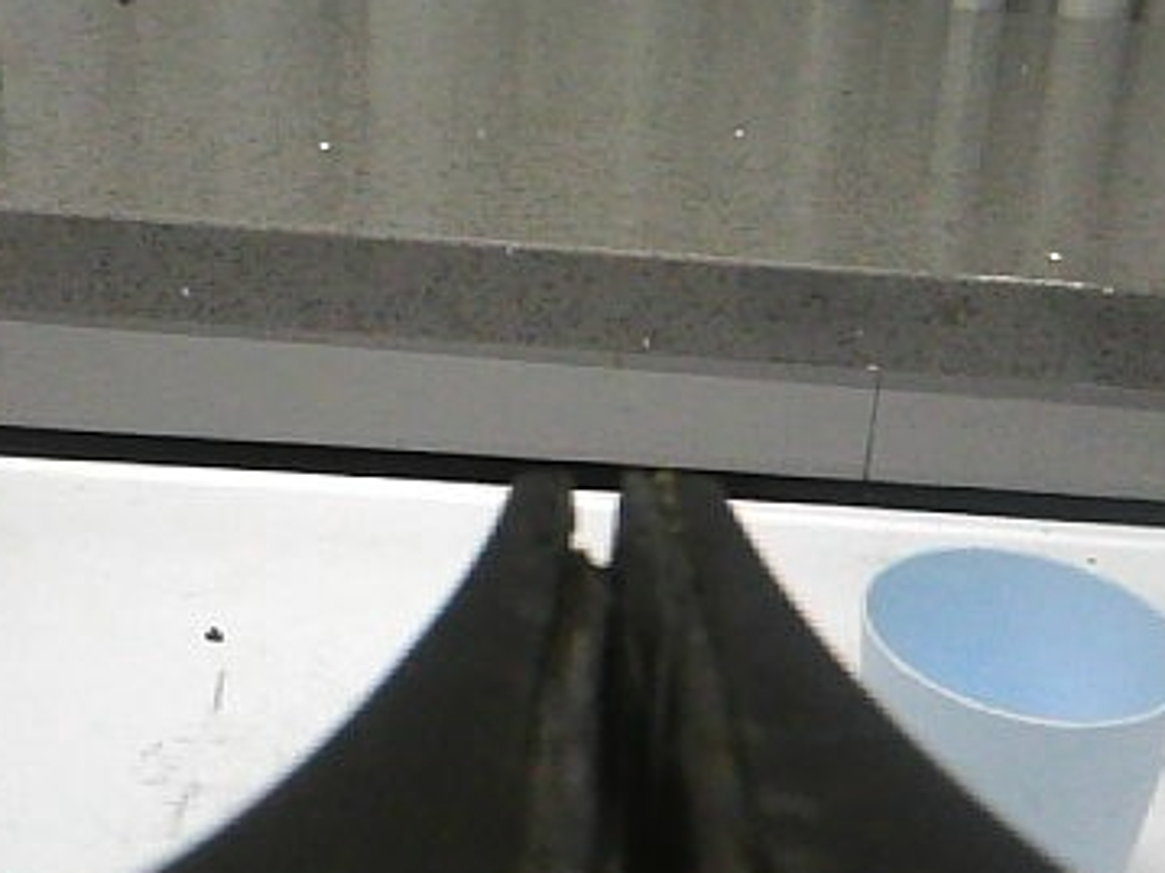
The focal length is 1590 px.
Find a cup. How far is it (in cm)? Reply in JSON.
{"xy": [1023, 670], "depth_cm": 41.1}
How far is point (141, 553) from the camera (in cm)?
53.4
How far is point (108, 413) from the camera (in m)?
0.597
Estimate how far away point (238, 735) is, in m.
0.444
